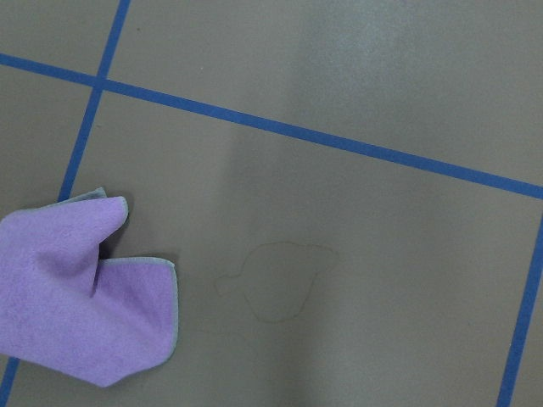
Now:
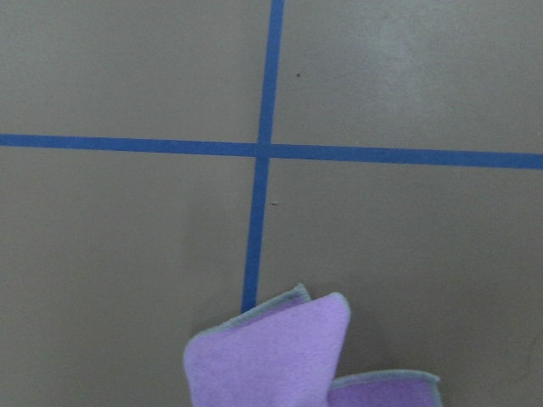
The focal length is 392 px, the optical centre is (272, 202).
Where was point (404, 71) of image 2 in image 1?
[215, 44]
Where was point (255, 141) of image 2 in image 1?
[95, 74]
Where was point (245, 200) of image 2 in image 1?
[77, 119]
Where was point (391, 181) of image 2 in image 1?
[185, 125]
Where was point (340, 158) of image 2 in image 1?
[154, 101]
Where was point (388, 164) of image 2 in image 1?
[186, 112]
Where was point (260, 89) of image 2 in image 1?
[107, 34]
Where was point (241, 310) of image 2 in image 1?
[57, 200]
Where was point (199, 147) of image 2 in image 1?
[52, 70]
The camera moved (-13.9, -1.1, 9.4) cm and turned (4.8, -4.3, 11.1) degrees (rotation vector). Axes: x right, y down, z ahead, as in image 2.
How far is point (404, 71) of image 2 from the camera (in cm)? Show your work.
In image 1: (215, 44)
Lens distortion: small
Corrected for the turn = (215, 44) rotated by (-4.8, 4.3, -11.1) degrees = (221, 93)
Parallax in x = 221 - 404 = -183 px
Pixels from centre = 221 - 272 = -51 px
Depth = (focal length · move right - pixels from centre · move ahead) / parallax = (392 · (-13.9) - (-51) · 9.4) / (-183) = (-5448.8 - (-479.4)) / (-183) = -4969.4 / (-183) = 27.2 cm
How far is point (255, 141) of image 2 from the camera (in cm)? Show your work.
In image 1: (95, 74)
Lens distortion: small
Corrected for the turn = (95, 74) rotated by (-4.8, 4.3, -11.1) degrees = (115, 144)
Parallax in x = 115 - 255 = -140 px
Pixels from centre = 115 - 272 = -157 px
Depth = (focal length · move right - pixels from centre · move ahead) / parallax = (392 · (-13.9) - (-157) · 9.4) / (-140) = (-5448.8 - (-1475.8)) / (-140) = -3973 / (-140) = 28.4 cm
